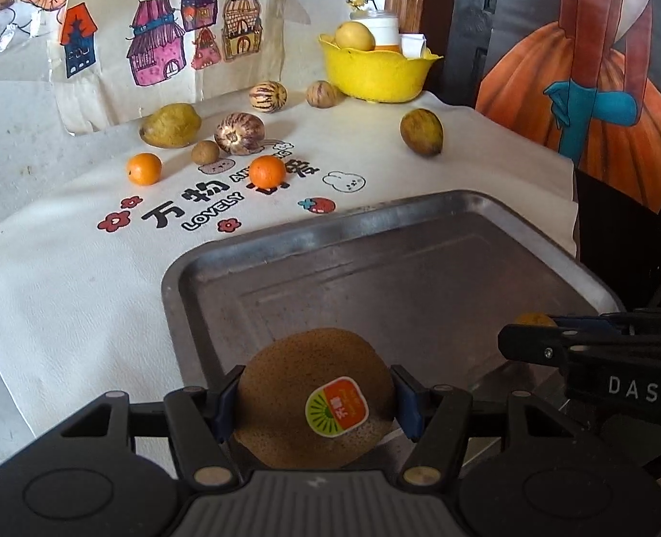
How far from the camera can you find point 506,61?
26.79 inches

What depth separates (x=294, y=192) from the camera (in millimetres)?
319

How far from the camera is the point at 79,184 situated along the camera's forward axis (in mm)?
310

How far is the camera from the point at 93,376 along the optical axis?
164mm

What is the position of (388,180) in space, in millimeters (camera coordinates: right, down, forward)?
(60, -90, 355)

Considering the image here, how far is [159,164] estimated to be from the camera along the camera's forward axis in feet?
1.017

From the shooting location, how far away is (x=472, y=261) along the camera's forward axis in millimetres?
265

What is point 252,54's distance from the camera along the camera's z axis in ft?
1.493

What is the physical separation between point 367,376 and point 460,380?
98 mm

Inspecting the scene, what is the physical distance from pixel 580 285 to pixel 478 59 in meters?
0.724

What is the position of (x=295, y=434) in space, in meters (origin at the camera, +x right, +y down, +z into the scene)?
(-0.011, 0.051, 0.102)

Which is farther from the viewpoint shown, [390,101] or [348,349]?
[390,101]

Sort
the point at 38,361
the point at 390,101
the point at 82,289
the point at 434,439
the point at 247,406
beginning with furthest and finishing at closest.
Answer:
1. the point at 390,101
2. the point at 82,289
3. the point at 38,361
4. the point at 247,406
5. the point at 434,439

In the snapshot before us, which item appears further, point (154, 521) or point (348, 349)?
point (348, 349)

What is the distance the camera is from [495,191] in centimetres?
36.3

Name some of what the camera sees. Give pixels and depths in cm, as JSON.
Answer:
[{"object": "yellow bowl", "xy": [377, 74], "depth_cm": 49.5}, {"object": "big brown kiwi", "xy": [300, 386], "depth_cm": 10.8}, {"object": "olive fruit", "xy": [421, 132], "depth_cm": 38.8}, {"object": "steel tray", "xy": [266, 251], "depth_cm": 24.5}, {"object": "yellow-green fruit", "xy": [170, 125], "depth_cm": 34.6}]

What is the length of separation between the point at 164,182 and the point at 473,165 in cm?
35.5

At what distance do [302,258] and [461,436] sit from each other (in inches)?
7.47
